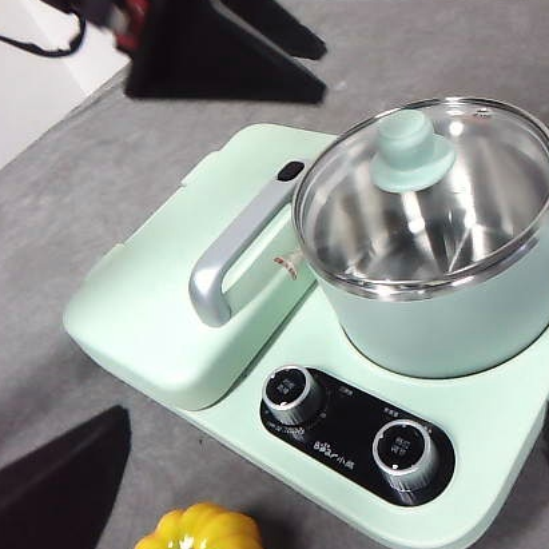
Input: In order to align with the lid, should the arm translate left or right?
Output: Right.
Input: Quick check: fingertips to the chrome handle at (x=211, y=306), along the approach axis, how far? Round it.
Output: Looks like 26 cm.
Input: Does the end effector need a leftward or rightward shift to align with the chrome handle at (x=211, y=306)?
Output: I'm going with left.
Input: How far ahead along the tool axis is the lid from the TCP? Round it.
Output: Around 24 cm forward.
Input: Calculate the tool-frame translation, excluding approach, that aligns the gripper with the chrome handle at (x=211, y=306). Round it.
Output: The gripper should go 8 cm left and 9 cm down.
